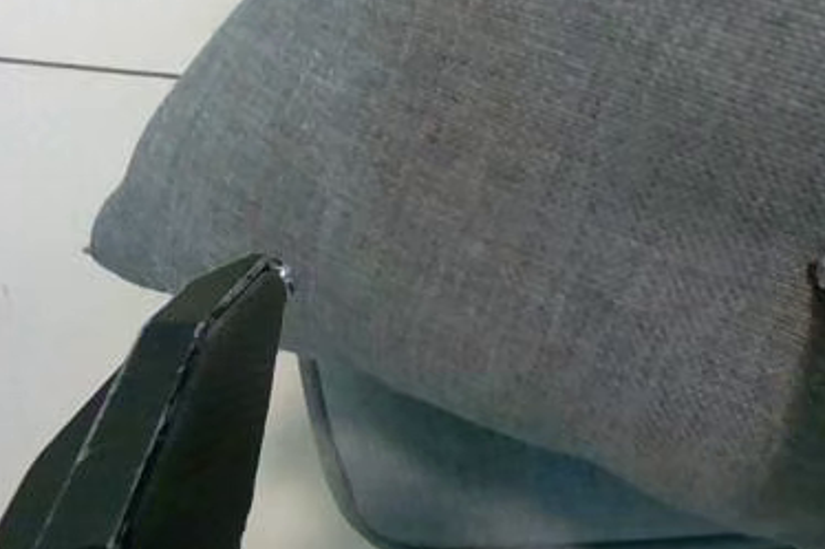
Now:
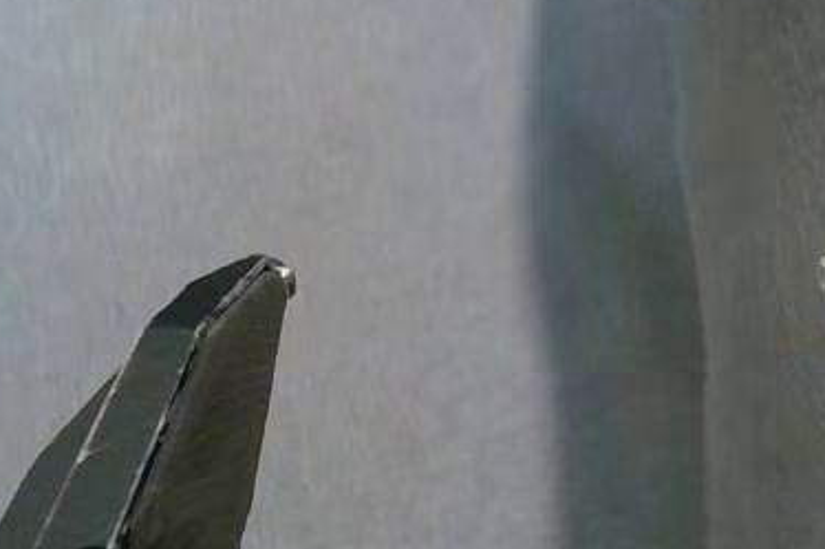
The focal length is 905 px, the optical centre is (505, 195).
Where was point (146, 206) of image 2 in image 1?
out of view
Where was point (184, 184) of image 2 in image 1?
out of view
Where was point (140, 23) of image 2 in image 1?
out of view
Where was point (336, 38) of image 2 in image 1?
out of view
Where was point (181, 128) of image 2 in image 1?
out of view
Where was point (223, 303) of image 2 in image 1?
on the gripper
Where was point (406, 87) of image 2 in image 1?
out of view
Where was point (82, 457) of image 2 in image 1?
on the gripper
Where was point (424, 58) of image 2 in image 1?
out of view
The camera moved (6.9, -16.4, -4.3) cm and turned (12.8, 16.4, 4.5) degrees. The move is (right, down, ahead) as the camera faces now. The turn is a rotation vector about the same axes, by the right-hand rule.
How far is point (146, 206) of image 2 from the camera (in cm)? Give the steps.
In image 1: out of view, so can't triangulate
Depth ≈ 35.0 cm
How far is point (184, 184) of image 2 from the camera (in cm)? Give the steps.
In image 1: out of view, so can't triangulate
Depth ≈ 35.7 cm
